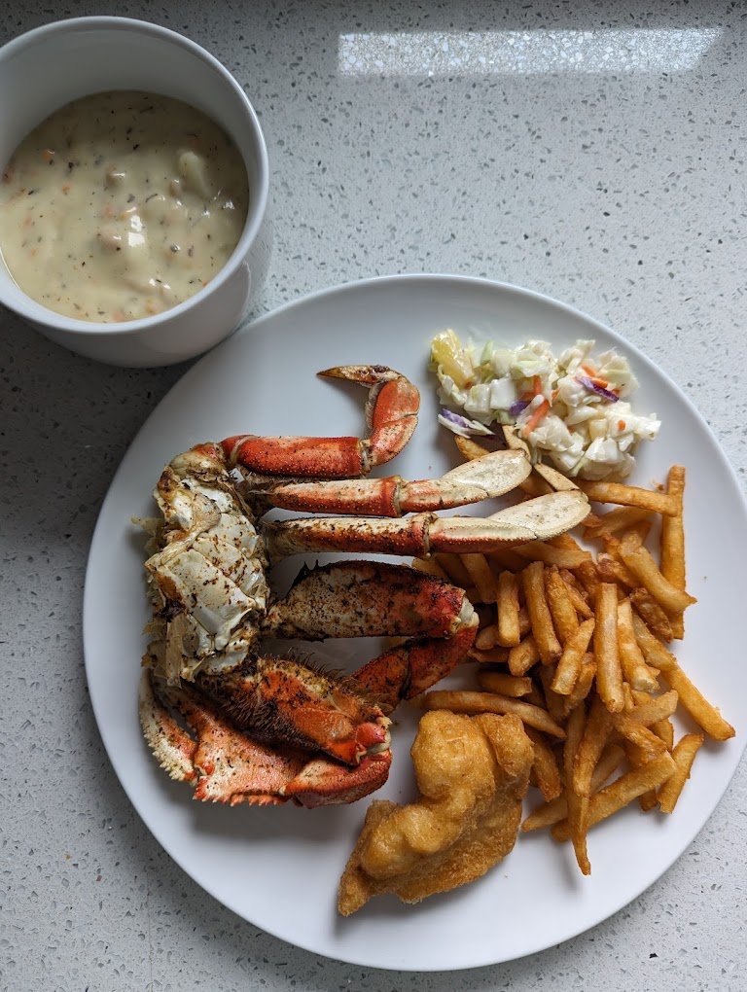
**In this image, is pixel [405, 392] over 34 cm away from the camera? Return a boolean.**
True

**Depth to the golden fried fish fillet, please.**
About 48.2 cm.

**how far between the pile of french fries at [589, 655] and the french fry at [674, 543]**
About 5.8 cm.

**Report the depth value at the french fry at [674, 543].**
About 50.4 cm.

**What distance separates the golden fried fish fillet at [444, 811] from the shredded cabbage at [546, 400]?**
About 16.8 cm.

